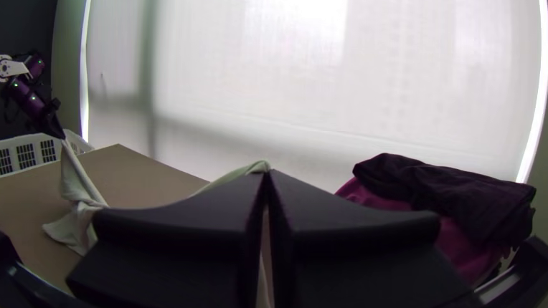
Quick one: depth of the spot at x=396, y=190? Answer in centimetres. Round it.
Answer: 36 centimetres
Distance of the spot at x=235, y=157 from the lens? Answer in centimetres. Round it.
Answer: 77 centimetres
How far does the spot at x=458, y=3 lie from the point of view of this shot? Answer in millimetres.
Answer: 409 millimetres
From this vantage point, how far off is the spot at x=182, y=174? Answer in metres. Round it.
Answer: 0.75 metres
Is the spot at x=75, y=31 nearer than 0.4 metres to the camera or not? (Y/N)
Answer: N
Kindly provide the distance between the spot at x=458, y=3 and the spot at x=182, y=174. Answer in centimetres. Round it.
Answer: 95 centimetres
